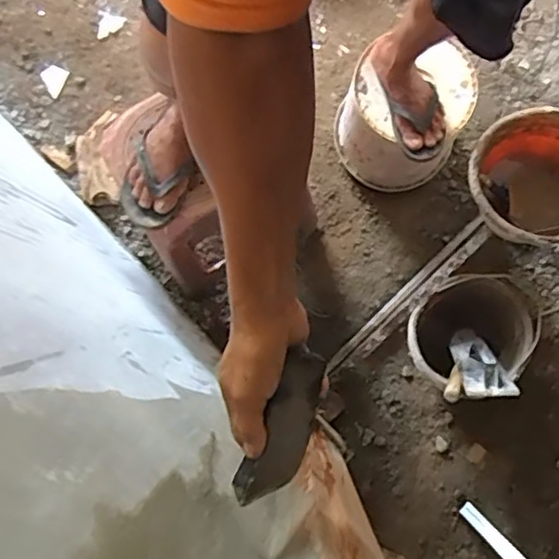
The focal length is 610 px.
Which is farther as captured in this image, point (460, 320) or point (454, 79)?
point (460, 320)

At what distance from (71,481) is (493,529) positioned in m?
1.356

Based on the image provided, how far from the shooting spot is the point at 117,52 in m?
1.671

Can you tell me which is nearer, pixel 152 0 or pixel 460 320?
pixel 152 0

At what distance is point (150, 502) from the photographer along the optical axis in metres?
0.451

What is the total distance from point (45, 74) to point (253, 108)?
148.3cm

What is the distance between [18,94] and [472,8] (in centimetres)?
133.6

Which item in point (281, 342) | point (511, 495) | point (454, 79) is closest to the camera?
point (281, 342)

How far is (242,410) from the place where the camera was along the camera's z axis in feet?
1.660

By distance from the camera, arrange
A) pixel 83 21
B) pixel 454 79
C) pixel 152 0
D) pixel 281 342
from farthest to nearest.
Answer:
pixel 83 21, pixel 454 79, pixel 152 0, pixel 281 342

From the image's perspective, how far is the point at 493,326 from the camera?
5.045 ft

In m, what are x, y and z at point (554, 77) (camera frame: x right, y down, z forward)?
(0.755, -0.554, 1.610)

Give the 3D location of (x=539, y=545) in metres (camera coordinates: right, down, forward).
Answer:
(0.626, 0.636, 1.482)

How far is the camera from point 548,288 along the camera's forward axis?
1.572m

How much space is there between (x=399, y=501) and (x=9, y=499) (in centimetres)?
134.3

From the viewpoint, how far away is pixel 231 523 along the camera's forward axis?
1.873ft

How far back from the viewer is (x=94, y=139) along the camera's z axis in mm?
1627

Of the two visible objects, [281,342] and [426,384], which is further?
[426,384]

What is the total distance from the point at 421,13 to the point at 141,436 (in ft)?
2.661

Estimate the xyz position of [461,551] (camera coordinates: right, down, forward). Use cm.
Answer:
(44.1, 65.4, 150.0)

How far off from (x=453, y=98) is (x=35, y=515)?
119.5cm

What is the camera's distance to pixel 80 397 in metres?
0.495

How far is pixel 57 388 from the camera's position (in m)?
0.471
